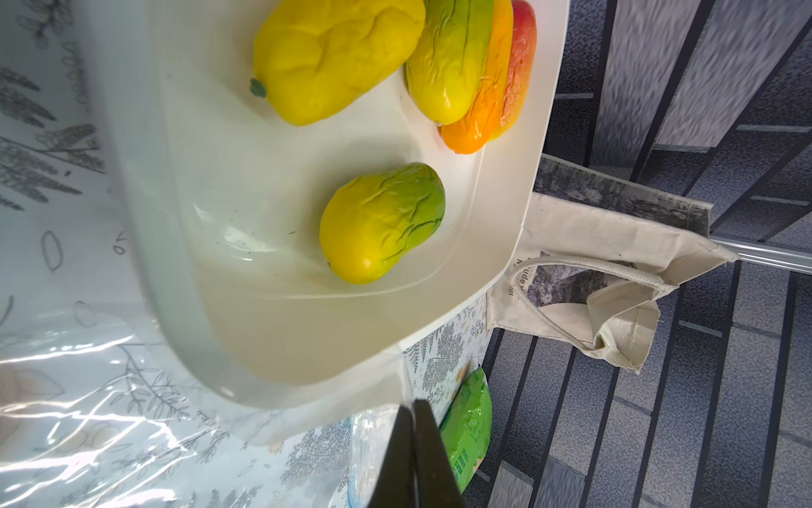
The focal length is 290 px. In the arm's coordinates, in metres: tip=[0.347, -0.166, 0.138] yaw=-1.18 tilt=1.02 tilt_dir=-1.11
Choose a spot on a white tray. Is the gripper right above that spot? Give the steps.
White tray: at (226, 178)
Going straight down, the gripper lands at: (225, 306)
Error right in the image ≈ 0.013 m
Error up in the image ≈ 0.062 m
Image right, in the arm's axes = (cos(yaw), sin(yaw)) = (cos(-1.18), sin(-1.18)) = (0.381, -0.925)
Image up, in the arm's axes = (-sin(yaw), cos(yaw)) = (0.925, 0.381)
Move = error right × image right + error up × image up = 0.013 × (0.381, -0.925) + 0.062 × (0.925, 0.381) = (0.062, 0.012) m
Target = tip + move = (0.347, -0.166) + (0.062, 0.012) = (0.409, -0.154) m
Distance to move = √(0.062² + 0.012²) = 0.063 m
Lined up (within 0.02 m)? 0.063 ≥ 0.02, so no
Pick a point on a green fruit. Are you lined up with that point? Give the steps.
Green fruit: at (382, 216)
Going straight down, the gripper lands at: (225, 306)
Error right in the image ≈ 0.069 m
Error up in the image ≈ 0.038 m
Image right, in the arm's axes = (cos(yaw), sin(yaw)) = (cos(-1.18), sin(-1.18)) = (0.381, -0.925)
Image up, in the arm's axes = (-sin(yaw), cos(yaw)) = (0.925, 0.381)
Move = error right × image right + error up × image up = 0.069 × (0.381, -0.925) + 0.038 × (0.925, 0.381) = (0.061, -0.049) m
Target = tip + move = (0.347, -0.166) + (0.061, -0.049) = (0.408, -0.215) m
Distance to move = √(0.061² + (-0.049)²) = 0.078 m
Lined up (within 0.02 m)? 0.078 ≥ 0.02, so no
